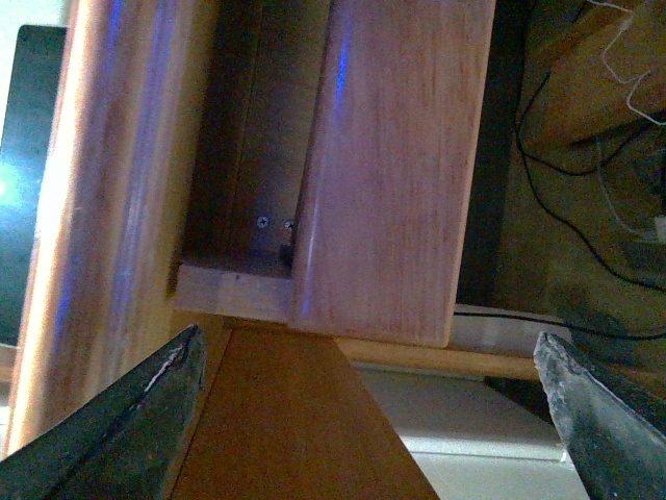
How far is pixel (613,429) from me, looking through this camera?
8 centimeters
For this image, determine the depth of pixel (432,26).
11 centimeters
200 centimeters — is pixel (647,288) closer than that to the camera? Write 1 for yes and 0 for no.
1
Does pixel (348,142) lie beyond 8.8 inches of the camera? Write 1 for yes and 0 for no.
0
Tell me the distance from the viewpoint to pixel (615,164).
84 centimeters
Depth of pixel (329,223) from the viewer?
11 centimeters
